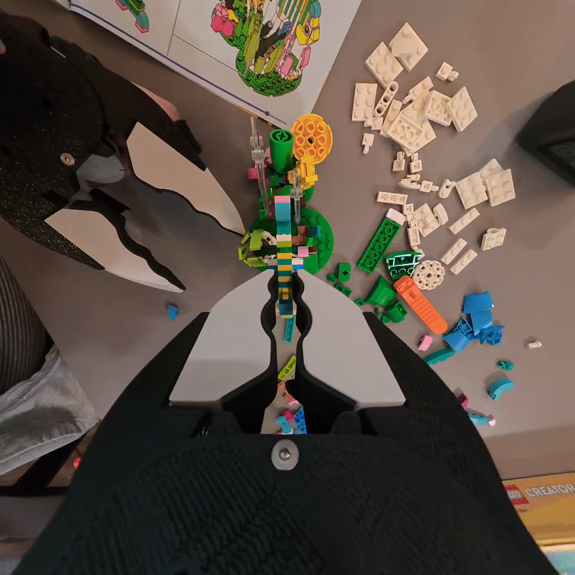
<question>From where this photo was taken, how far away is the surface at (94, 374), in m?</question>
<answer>Its depth is about 0.283 meters.</answer>
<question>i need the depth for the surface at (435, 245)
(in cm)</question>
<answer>The depth is 21.8 centimeters.</answer>
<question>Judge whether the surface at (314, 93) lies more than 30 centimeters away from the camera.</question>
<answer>No.</answer>
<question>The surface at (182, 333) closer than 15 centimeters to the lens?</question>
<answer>Yes.</answer>
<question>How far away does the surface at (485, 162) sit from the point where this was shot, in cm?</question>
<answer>19.6 centimeters or so.</answer>
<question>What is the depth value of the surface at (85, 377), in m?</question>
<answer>Looks like 0.285 meters.</answer>
